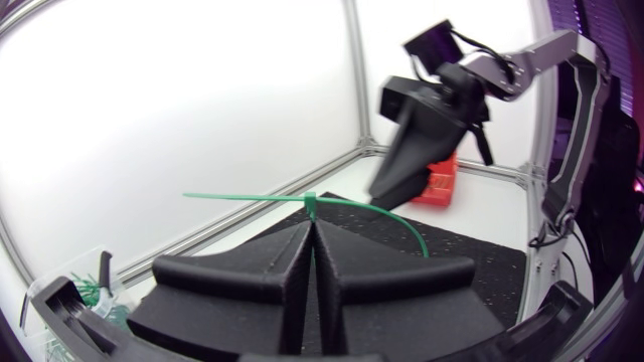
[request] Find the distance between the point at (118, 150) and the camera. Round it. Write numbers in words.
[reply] fifteen inches
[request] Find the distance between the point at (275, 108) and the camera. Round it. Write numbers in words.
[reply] twenty-six inches
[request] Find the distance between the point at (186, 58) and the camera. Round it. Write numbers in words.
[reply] eighteen inches
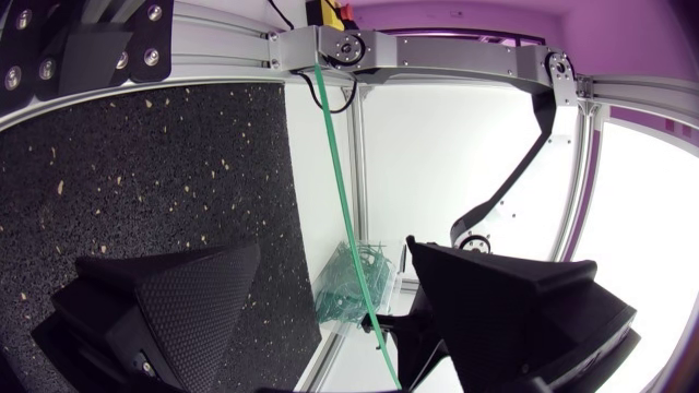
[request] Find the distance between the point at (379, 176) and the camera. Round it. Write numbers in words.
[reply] thirty inches
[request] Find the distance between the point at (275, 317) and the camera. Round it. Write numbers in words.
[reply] fourteen inches
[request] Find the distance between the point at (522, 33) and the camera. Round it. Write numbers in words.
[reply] seventy-one inches
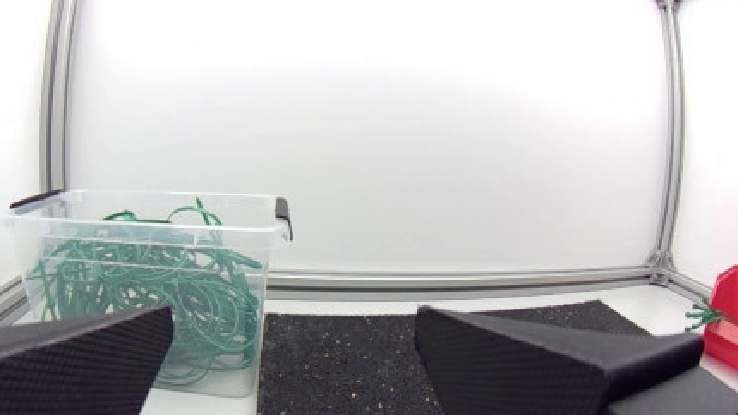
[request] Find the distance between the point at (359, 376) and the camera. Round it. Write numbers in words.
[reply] fifteen inches
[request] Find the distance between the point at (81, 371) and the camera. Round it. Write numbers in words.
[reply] two inches
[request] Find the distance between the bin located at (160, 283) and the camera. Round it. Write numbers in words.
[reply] eleven inches
